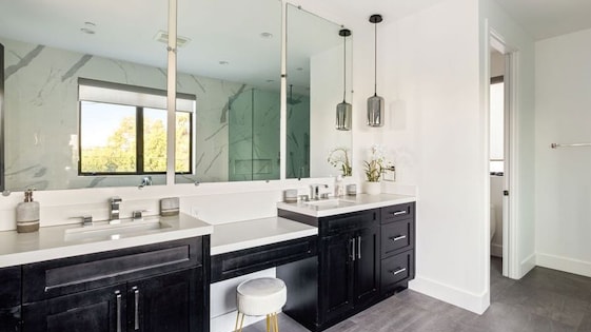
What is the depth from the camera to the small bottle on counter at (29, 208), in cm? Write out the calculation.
Edge pixels: (28, 189), (28, 232)
True span parallel to the image plane ~ 21.6 cm
Span in pixels = 232 - 189 = 43 px
Focal length ~ 310 px
Depth = focal length * true span / span in pixels = 310 * 21.6 / 43 = 155.7 cm
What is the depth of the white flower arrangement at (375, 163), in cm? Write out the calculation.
Edge pixels: (375, 145), (375, 182)
True span parallel to the image plane ~ 39.6 cm
Span in pixels = 182 - 145 = 37 px
Depth = focal length * true span / span in pixels = 310 * 39.6 / 37 = 331.8 cm
